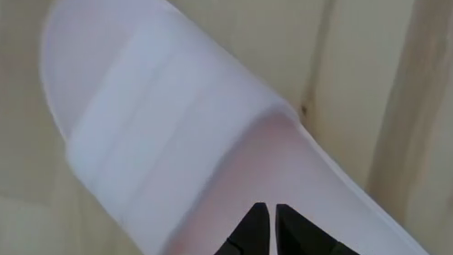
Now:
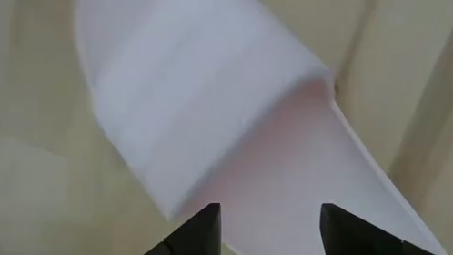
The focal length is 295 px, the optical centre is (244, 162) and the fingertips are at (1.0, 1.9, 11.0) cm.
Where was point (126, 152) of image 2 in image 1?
[105, 202]
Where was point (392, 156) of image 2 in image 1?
[367, 168]
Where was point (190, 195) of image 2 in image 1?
[174, 235]
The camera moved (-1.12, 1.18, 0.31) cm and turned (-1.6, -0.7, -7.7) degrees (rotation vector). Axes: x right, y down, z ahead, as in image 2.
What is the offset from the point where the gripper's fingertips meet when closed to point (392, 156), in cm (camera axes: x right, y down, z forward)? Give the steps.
Match in image 1: (367, 168)
Lens distortion: small
Without the rotation = (367, 168) rotated by (1.6, 0.7, 7.7) degrees = (370, 177)
Shift in x = 370 − 392 = -22 px
Pixels from centre = 370 − 244 = 126 px
Depth = (focal length × move right − pixels from centre × move ahead) ÷ shift = (295 × (-1.12) − 126 × 0.31) ÷ (-22) = (-330.4 − 39.06) ÷ (-22) = -369.46 ÷ (-22) = 16.8 cm
Right of the camera = (x − centre x) × depth ÷ focal length = (392 − 244) × 16.8 ÷ 295 = 8.4 cm
Down from the camera = (y − centre y) × depth ÷ focal length = (156 − 162) × 16.8 ÷ 295 = -0.3 cm
From the fingertips = (right, down, depth) − fingertips = (8.4, -0.3, 16.8) − (1.0, 1.9, 11.0) = (7.4, -2.2, 5.8) cm
Is that point where the fingertips would close? no
